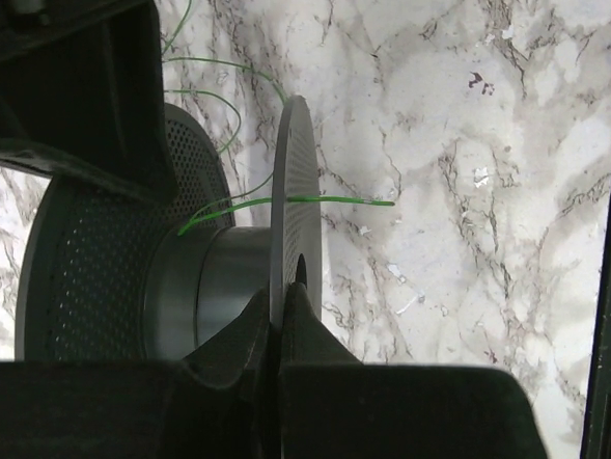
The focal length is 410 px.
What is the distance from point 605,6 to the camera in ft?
0.86

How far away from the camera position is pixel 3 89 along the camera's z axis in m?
0.10

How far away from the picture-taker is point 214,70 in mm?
312

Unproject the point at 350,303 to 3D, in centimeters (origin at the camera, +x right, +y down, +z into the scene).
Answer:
(3.8, 6.4, 34.8)

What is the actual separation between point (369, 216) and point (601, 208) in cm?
16.7

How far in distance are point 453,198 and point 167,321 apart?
231mm

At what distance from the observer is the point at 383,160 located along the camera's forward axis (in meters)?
0.31

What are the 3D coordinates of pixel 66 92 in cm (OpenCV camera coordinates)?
(-7.1, -4.0, 12.0)

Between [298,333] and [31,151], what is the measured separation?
0.08 metres

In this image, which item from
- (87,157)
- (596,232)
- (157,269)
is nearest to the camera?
(87,157)

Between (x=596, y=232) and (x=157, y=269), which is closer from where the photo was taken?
(x=157, y=269)

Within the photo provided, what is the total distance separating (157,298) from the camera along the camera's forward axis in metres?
0.17

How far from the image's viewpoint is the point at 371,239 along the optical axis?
32.9 cm

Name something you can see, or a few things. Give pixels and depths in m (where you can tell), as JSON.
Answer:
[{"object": "grey hub", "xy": [216, 289], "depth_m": 0.165}, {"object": "hair-thin green cable", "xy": [329, 198]}]

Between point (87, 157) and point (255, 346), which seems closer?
point (255, 346)

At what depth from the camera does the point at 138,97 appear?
15.0cm

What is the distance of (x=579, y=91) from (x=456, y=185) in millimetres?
98

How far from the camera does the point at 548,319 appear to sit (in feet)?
1.06
